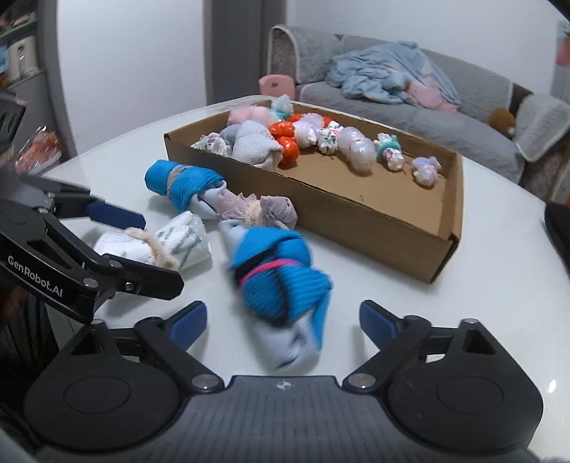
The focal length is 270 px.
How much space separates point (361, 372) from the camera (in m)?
0.059

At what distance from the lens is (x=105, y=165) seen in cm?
29.6

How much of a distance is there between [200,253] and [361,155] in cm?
19.7

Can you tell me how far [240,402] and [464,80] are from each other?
5.059ft

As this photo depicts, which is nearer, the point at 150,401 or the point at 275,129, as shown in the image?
the point at 150,401

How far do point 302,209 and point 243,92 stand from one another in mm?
1823

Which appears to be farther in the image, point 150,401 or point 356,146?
point 356,146

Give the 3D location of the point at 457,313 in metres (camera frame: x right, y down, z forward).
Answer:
(0.117, 0.049, 0.149)

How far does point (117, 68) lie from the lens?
752 mm

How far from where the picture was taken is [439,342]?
0.246 feet

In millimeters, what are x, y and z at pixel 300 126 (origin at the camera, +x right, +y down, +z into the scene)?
(17, -134, 288)

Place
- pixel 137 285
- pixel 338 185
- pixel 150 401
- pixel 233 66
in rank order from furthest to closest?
pixel 233 66, pixel 338 185, pixel 137 285, pixel 150 401

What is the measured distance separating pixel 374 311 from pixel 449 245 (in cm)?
8.2

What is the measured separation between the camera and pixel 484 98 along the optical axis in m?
0.907

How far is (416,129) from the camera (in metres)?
0.866

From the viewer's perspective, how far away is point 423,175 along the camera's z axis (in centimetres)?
26.0

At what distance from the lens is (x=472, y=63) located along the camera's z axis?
901mm
